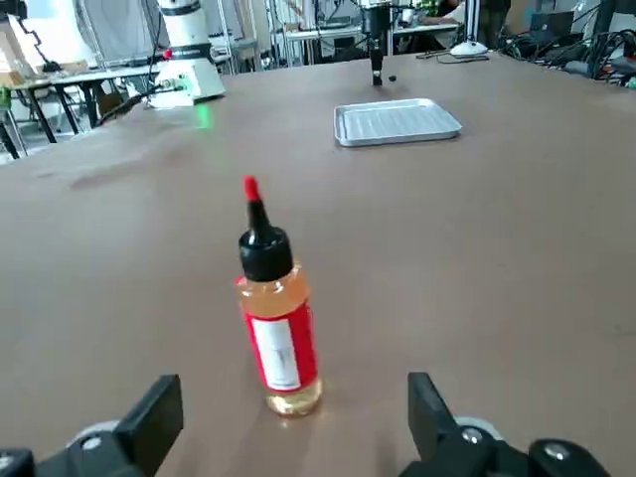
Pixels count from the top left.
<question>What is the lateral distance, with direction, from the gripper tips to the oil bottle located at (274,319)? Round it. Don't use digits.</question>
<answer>One centimetre left</answer>
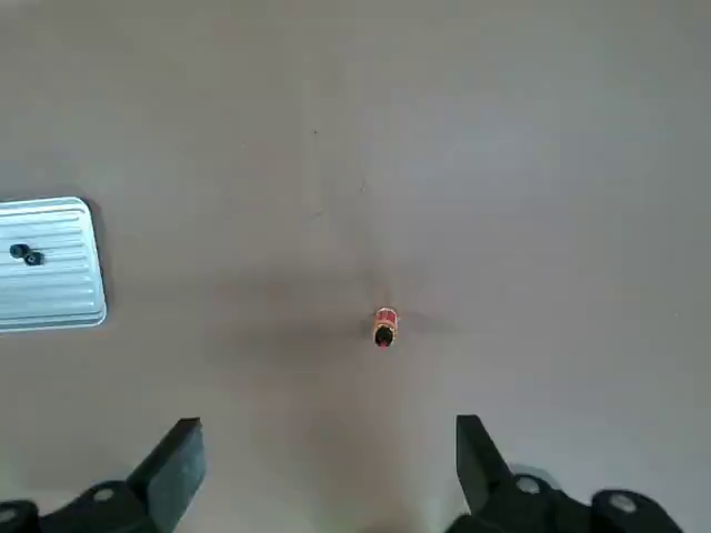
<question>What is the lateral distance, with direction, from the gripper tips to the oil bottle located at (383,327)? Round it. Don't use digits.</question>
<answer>Four centimetres right</answer>
